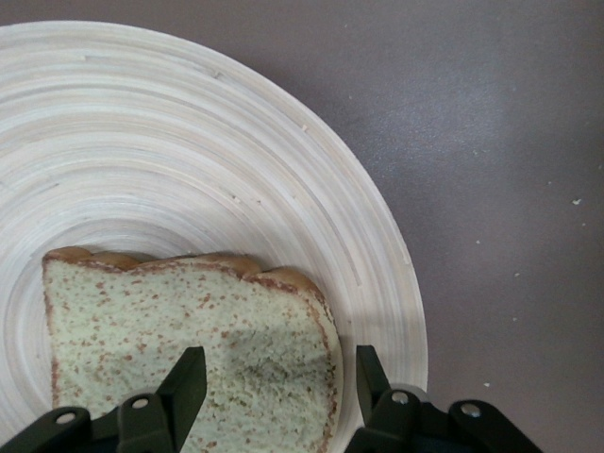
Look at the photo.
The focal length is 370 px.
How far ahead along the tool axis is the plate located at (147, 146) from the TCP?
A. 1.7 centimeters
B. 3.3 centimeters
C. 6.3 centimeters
A

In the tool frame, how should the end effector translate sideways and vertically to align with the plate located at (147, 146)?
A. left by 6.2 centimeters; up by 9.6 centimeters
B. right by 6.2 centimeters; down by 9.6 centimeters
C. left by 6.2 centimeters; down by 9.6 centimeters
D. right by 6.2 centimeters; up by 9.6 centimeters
A

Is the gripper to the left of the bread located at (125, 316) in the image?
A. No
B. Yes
A

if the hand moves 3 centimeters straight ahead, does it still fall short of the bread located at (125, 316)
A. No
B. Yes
A

